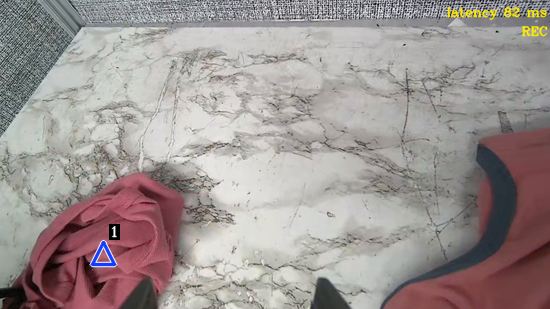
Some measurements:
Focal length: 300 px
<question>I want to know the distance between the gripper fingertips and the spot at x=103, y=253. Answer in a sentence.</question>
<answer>It measures 29.1 cm.</answer>
